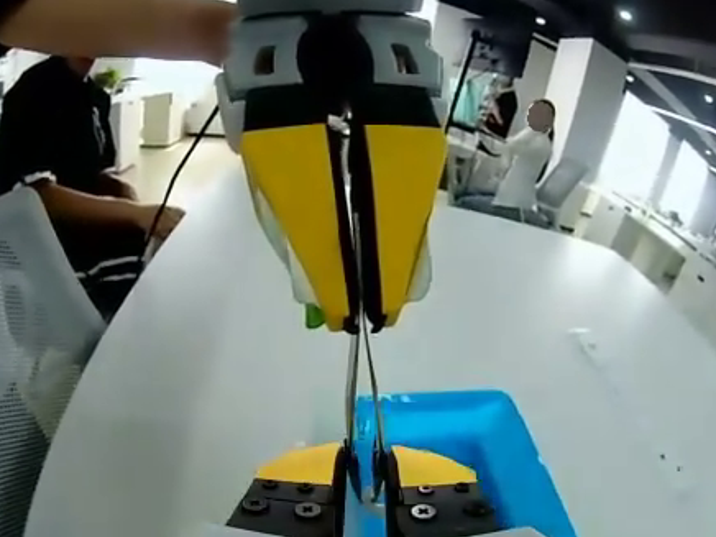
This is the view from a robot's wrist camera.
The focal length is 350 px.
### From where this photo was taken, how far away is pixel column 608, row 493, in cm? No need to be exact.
approx. 21 cm

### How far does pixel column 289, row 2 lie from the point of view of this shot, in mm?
approx. 110 mm

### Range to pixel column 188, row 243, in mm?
approx. 425 mm

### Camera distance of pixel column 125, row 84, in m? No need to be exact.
approx. 2.74 m

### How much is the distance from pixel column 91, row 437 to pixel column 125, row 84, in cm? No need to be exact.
approx. 406 cm

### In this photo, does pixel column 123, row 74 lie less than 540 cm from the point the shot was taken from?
yes

